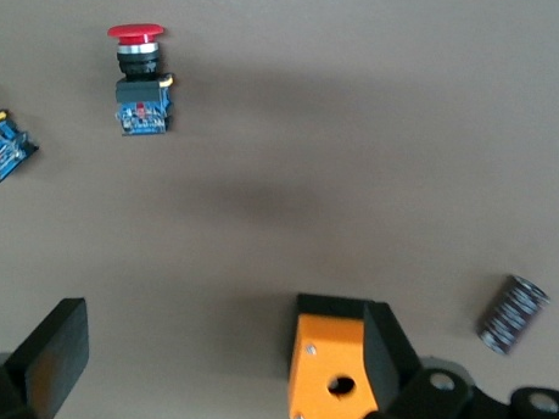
Q: If this photo were rotated 90 degrees counterclockwise, would the small dark cylinder at (510,313) end up below or above the red button at (138,78)?
A: above
Q: If an object sitting exactly at the photo's centre swapped places with the small dark cylinder at (510,313), which way would that object move, left or right?
A: right
Q: Sweeping upward from the bottom border of the picture, would the red button at (138,78) be reached before the small dark cylinder at (510,313)?
A: no
